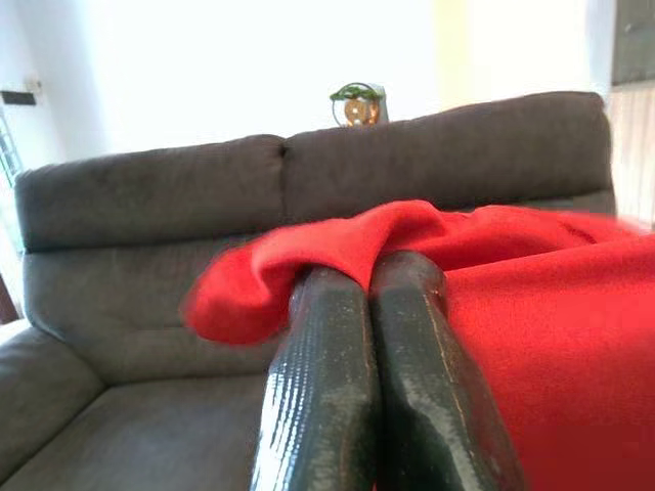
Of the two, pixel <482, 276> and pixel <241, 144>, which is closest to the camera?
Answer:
pixel <482, 276>
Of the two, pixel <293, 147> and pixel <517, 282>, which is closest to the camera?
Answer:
pixel <517, 282>
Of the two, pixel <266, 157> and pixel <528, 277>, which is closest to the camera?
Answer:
pixel <528, 277>
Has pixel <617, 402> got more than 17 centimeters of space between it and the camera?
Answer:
no
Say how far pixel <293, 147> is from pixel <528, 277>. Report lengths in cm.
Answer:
89 centimeters
